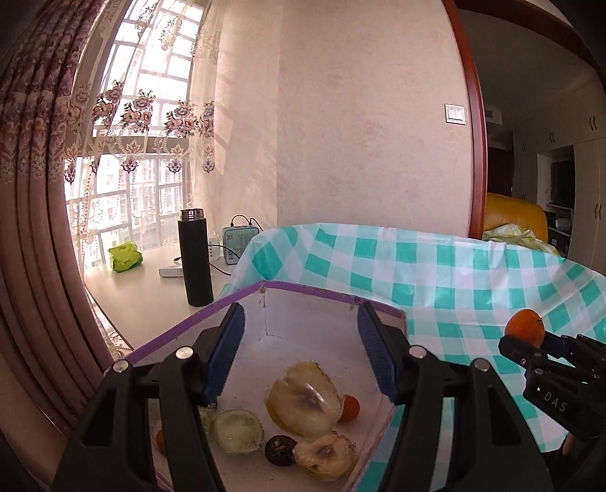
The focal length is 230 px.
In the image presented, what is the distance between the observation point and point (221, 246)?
0.769 metres

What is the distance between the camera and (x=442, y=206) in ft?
2.736

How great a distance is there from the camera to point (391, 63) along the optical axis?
74.6 centimetres

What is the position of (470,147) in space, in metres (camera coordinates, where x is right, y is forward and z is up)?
(0.689, 0.708, 0.419)

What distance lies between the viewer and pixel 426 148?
80.5 centimetres

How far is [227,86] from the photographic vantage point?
0.878m

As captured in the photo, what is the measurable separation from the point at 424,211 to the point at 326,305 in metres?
0.742

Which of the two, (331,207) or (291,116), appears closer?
(291,116)

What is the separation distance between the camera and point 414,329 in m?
0.428

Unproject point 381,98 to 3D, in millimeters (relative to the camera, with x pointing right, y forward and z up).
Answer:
(349, 824, 662)

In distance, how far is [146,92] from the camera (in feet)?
2.050

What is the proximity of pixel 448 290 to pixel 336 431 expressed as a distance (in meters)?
0.442

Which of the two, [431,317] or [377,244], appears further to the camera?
[377,244]

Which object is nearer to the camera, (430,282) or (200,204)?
(430,282)

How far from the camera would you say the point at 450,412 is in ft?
0.712

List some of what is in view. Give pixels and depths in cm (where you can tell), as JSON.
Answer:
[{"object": "dark round fruit", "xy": [280, 449], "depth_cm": 18.1}, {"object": "black flask", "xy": [195, 257], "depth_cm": 46.4}, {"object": "green wrapped fruit", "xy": [237, 432], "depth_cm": 19.3}, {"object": "orange", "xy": [525, 332]}, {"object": "plastic-wrapped yellow-green fruit", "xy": [301, 403]}, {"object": "purple box", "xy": [314, 292], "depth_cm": 36.8}]

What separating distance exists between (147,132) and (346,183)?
914 millimetres

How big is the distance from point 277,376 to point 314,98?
1.125m
